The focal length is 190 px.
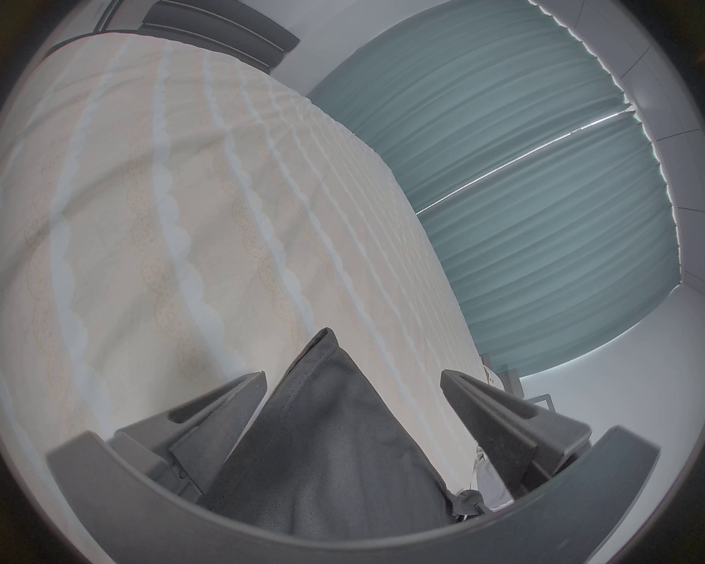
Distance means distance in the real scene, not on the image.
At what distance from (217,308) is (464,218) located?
148.0cm

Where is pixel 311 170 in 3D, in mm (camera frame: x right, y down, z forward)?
(-64, -175, 270)

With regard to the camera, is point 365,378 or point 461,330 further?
point 461,330

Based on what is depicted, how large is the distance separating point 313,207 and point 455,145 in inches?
55.05

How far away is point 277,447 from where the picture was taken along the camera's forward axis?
3.32 inches

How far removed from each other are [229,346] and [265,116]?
33.9cm

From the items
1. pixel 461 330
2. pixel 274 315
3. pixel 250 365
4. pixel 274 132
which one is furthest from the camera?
pixel 461 330

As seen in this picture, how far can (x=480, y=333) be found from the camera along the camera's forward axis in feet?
4.555

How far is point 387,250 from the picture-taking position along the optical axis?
382 mm

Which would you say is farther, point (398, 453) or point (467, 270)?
point (467, 270)

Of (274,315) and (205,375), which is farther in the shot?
(274,315)

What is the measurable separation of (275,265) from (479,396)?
16.3 centimetres

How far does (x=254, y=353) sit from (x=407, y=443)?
0.207 m

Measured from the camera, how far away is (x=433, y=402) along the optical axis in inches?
11.59

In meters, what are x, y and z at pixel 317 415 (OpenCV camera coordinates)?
(-0.026, 0.099, 0.123)

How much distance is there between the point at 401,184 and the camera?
130.0cm

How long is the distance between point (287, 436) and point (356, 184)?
0.452m

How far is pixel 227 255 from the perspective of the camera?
0.123m

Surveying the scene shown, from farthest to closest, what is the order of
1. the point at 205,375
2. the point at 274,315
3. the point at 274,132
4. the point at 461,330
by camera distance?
the point at 461,330
the point at 274,132
the point at 274,315
the point at 205,375

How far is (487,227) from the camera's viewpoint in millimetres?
1145

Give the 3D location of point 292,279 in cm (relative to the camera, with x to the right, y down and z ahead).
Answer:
(-5.2, -0.2, 16.5)

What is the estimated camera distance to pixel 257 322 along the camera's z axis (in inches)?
4.91

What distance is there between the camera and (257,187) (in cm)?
16.9
